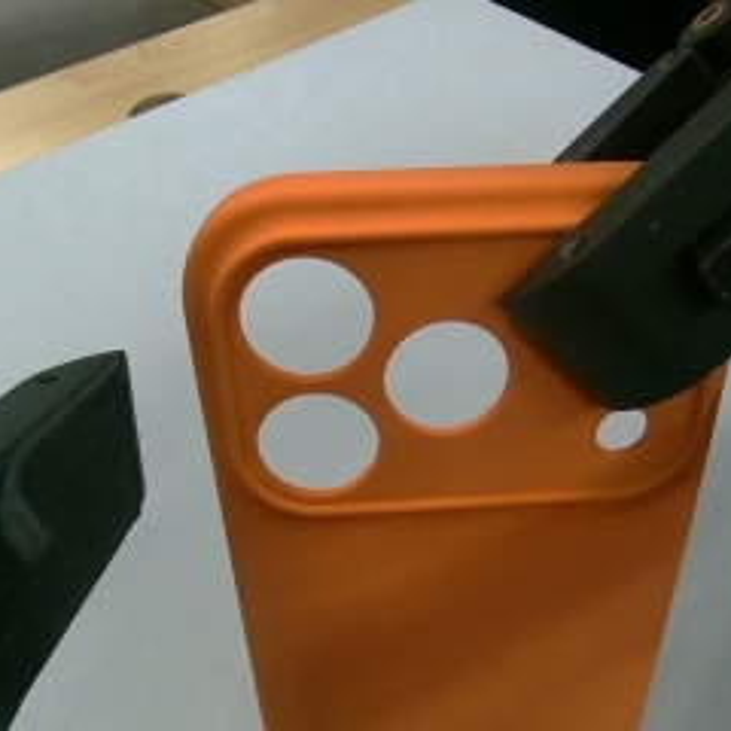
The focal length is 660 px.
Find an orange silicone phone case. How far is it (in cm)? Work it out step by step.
Pixel: (458, 586)
Opposite edges: (215, 461), (708, 442)
Size in pixels = sqrt((708 - 215)**2 + (461 - 442)**2) = 493 px
Real size ~ 6.7 cm
Distance = focal length * real size / size in pixels = 660 * 6.7 / 493 = 9.0 cm
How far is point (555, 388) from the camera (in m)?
0.078
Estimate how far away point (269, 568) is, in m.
0.097
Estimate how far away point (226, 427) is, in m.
0.077
